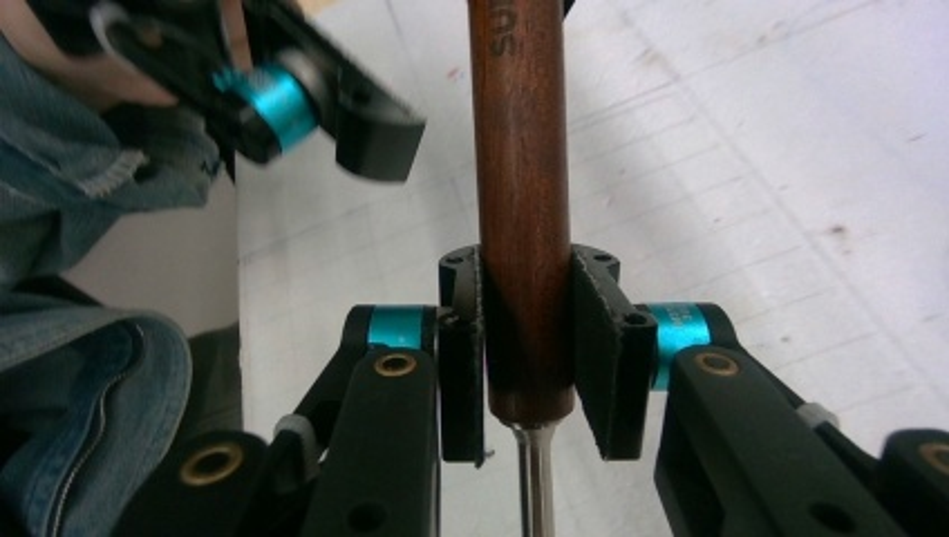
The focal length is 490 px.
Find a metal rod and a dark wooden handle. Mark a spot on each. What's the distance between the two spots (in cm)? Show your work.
Metal rod: at (536, 437), depth ≈ 8.9 cm
Dark wooden handle: at (538, 287), depth ≈ 8.4 cm
Offset across the image ≈ 2.8 cm
Depth offset = 8.9 − 8.4 = 0.5 cm
Distance = √(offset across the image² + depth offset²) = √(2.8² + 0.5²) = 2.8 cm
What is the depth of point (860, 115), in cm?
21.1
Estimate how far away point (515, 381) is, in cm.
8.8
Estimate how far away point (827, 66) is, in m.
0.23
